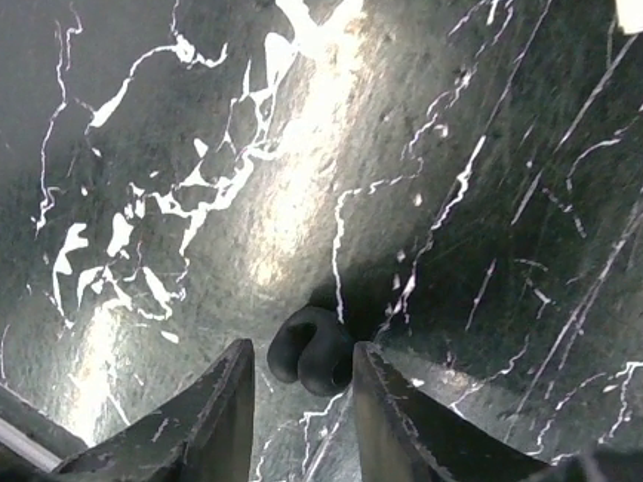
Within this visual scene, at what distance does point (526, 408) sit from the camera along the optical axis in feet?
0.48

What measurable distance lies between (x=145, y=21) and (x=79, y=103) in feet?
0.11

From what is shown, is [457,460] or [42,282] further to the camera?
[42,282]

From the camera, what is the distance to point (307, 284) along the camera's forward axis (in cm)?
16.1

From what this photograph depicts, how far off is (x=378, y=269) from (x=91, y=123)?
0.10 meters

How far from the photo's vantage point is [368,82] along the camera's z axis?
5.55 inches

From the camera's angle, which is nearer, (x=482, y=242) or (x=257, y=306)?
(x=482, y=242)

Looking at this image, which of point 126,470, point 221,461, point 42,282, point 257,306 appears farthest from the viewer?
point 42,282

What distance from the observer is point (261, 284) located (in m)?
0.17

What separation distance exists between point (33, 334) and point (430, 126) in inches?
6.29

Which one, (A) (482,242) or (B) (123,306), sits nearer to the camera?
(A) (482,242)

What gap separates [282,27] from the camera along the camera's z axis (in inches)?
5.72

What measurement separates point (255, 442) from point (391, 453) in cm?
11.1

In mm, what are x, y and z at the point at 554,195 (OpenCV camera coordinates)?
(52, -10, 132)

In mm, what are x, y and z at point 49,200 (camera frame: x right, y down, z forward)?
(-89, -13, 187)

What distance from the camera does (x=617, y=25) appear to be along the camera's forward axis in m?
0.12

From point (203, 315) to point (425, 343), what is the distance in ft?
0.22

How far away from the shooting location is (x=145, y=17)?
158 millimetres

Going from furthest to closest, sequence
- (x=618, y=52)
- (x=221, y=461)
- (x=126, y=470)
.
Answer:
(x=618, y=52), (x=221, y=461), (x=126, y=470)

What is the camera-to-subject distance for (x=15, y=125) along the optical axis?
0.18 metres

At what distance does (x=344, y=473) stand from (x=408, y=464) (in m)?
0.11

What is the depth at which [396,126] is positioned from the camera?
0.14m

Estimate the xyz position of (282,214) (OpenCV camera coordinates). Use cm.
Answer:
(-1.1, -0.7, 15.8)
